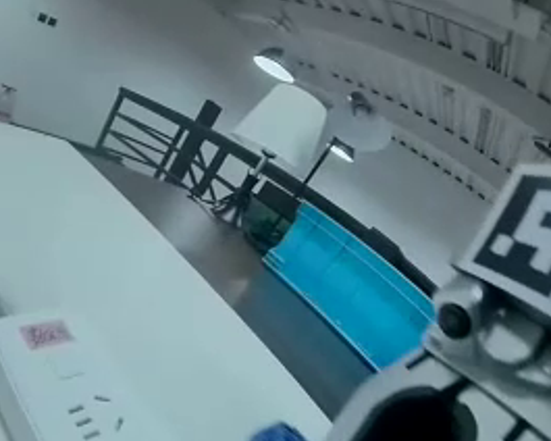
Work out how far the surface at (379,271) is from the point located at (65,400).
0.56m

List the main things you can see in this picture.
White table, power strip, blue bin, lamps, dark railing, black-and-white marker, gripper part

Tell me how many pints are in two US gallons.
16 pints

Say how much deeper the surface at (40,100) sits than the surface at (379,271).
2.23m

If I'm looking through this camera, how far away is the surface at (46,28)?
2.61m

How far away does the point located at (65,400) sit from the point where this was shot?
0.09m

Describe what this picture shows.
A tilted view of a room with a white table holding a power strip, a bright blue bin and lamps beyond it, and part of a gripper with a black-and-white marker at the right.

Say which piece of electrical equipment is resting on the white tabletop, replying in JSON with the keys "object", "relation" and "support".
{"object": "white power strip", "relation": "on", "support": "white tabletop"}

